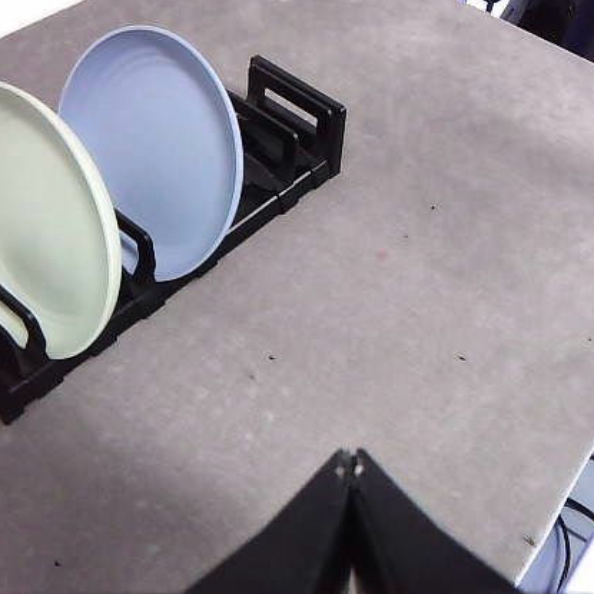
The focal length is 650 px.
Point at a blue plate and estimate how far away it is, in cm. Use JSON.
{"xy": [161, 146], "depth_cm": 54.5}
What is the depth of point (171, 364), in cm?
53.2
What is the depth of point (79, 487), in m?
0.465
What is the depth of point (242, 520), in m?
0.459
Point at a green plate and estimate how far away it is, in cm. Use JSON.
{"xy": [23, 216], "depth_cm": 49.0}
